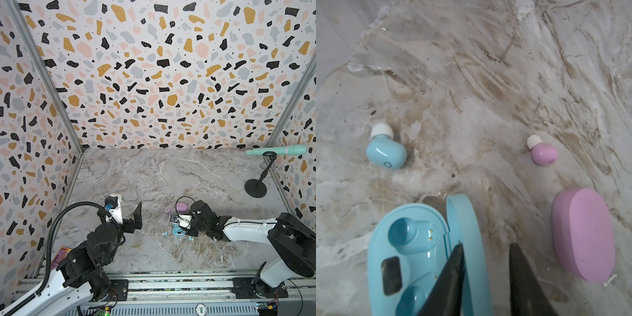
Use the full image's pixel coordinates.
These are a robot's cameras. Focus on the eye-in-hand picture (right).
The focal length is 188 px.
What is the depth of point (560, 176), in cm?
16.4
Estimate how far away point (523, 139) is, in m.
0.16
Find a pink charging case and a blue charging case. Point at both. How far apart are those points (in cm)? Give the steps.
Pink charging case: at (585, 233), depth ≈ 12.9 cm
Blue charging case: at (412, 260), depth ≈ 9.3 cm
Offset in the image plane ≈ 10.5 cm
Depth offset = 12.9 - 9.3 = 3.6 cm
Total distance = sqrt(offset in the image plane^2 + depth offset^2) = sqrt(10.5^2 + 3.6^2) = 11.1 cm
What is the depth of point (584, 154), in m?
0.18
